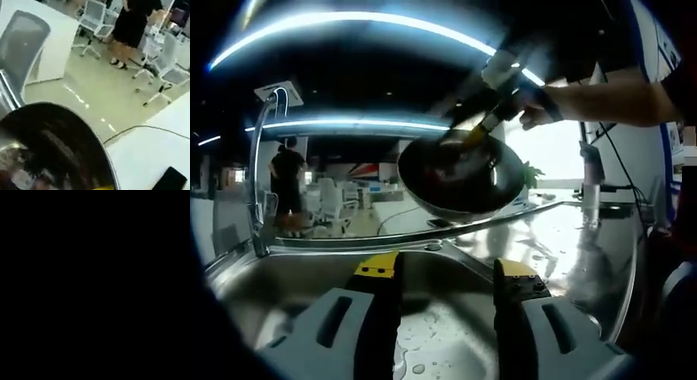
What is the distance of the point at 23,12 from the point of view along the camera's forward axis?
0.875 m

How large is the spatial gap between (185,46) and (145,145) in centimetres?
445.8

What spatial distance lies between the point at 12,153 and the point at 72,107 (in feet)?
5.363

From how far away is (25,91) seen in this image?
176.4 centimetres

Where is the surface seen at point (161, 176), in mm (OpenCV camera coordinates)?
(182, 233, 436)

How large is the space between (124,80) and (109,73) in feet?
0.888

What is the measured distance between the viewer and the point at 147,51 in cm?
280.0

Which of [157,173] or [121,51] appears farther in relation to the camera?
[121,51]

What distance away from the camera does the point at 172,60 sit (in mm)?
1998

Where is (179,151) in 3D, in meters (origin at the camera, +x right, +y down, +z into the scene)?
(0.295, 0.202, 0.548)

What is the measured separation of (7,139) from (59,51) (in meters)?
1.815

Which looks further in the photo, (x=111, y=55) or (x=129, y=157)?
(x=111, y=55)

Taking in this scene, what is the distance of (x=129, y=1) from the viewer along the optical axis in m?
2.567

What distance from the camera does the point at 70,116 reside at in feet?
0.501

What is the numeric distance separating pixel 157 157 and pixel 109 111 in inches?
57.69

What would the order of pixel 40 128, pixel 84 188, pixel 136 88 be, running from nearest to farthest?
pixel 84 188, pixel 40 128, pixel 136 88

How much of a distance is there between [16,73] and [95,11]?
226.0cm

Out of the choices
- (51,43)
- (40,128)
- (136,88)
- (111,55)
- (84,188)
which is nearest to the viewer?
(84,188)

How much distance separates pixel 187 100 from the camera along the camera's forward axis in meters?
0.954

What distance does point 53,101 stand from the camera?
1.791 metres

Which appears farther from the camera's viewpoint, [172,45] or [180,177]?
[172,45]

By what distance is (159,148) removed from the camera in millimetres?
537

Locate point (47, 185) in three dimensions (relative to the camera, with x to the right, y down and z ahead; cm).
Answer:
(-5.7, 10.0, 17.5)
